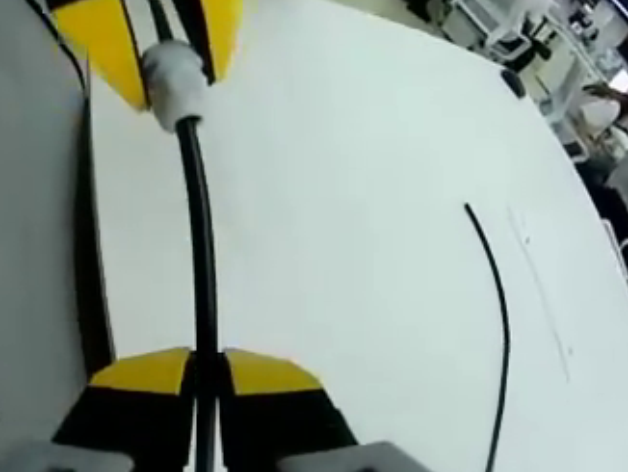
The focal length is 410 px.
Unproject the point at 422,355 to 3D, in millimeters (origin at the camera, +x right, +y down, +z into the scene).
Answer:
(106, 113, 365)

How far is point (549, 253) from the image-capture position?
614 mm

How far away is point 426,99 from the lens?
624mm

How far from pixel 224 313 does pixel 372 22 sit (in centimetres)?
63.6

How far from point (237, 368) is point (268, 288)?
8.15 inches

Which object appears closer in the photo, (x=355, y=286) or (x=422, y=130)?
(x=355, y=286)

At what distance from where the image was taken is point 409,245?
16.66 inches

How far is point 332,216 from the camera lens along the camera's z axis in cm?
38.3

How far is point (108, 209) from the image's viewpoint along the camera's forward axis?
268mm

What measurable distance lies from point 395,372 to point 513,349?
205mm

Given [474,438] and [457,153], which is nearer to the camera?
[474,438]

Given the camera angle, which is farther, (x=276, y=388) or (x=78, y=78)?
(x=78, y=78)

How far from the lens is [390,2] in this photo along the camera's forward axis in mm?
3108

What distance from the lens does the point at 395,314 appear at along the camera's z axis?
369mm

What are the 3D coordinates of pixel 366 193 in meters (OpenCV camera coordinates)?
(0.056, -0.043, 0.426)

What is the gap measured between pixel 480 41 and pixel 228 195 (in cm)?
296.8

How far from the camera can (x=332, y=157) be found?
427 mm

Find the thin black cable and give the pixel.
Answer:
(197,228)
